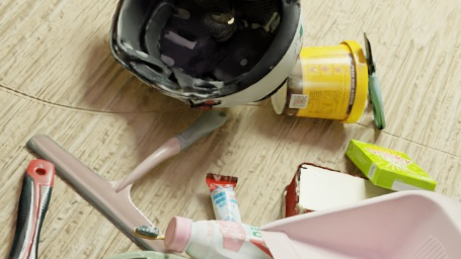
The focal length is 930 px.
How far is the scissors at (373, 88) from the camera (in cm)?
133.1
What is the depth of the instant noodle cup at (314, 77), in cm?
131.9
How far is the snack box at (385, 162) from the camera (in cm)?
127.6
